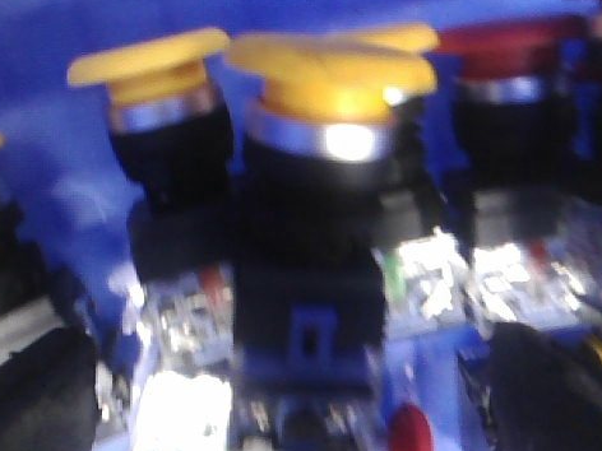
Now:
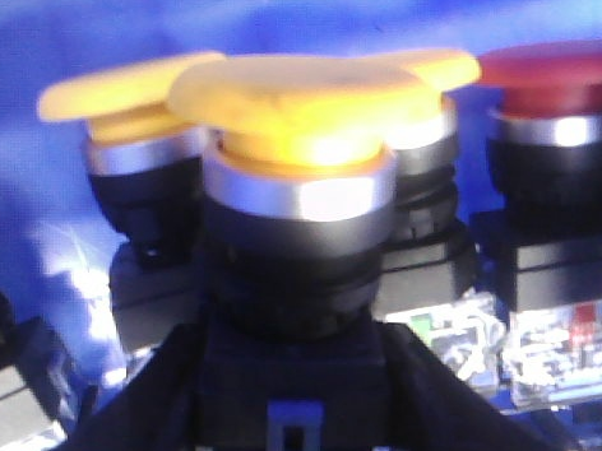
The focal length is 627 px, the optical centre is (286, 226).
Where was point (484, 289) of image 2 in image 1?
[448, 232]
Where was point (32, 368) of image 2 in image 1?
[63, 302]
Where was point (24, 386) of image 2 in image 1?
[57, 316]
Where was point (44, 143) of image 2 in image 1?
[69, 113]
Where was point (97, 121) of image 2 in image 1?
[118, 87]
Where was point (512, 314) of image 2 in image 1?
[473, 252]
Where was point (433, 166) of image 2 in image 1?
[401, 122]
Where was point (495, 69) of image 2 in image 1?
[453, 39]
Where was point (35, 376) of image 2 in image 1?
[65, 308]
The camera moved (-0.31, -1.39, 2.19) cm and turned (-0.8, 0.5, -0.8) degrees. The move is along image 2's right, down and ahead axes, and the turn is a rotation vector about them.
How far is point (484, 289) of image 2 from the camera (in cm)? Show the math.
Same point in image 1: (448, 232)
Lens distortion: small
Corrected for the turn = (448, 232) rotated by (0.8, -0.5, 0.8) degrees = (442, 225)
Disparity in y = 225 - 289 = -64 px
Pixels from centre = 225 - 226 = -1 px
Depth = (focal length · move down - pixels from centre · move ahead) / disparity = (627 · (-1.39) - (-1) · 2.19) / (-64) = (-871.53 - (-2.19)) / (-64) = -869.34 / (-64) = 13.6 cm
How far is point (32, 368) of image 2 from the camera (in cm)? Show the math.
Same point in image 1: (63, 302)
Lens distortion: small
Corrected for the turn = (63, 302) rotated by (0.8, -0.5, 0.8) degrees = (56, 290)
Disparity in y = 290 - 368 = -78 px
Pixels from centre = 290 - 226 = 64 px
Depth = (focal length · move down - pixels from centre · move ahead) / disparity = (627 · (-1.39) - 64 · 2.19) / (-78) = (-871.53 - 140.16) / (-78) = -1011.69 / (-78) = 13.0 cm
